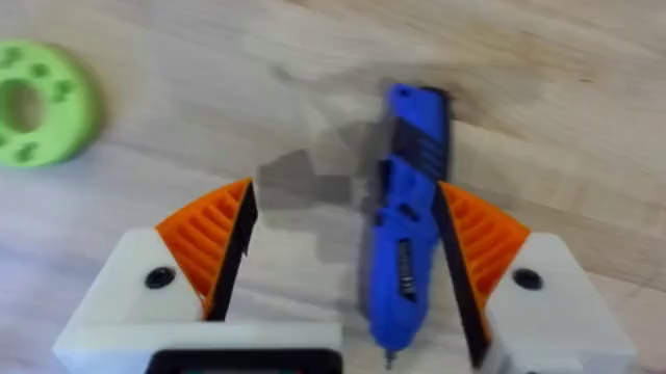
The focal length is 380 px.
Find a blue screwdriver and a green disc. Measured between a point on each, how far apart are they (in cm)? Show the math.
Blue screwdriver: at (414, 165), depth ≈ 28.0 cm
Green disc: at (37, 71), depth ≈ 27.2 cm
Difference in the image plane ≈ 28.0 cm
Depth difference = 28.0 - 27.2 = 0.8 cm
Distance = sqrt(difference in the image plane^2 + depth difference^2) = sqrt(28.0^2 + 0.8^2) = 28.0 cm
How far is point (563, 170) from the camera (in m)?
0.320
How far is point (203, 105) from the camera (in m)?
0.297
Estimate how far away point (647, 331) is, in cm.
34.6
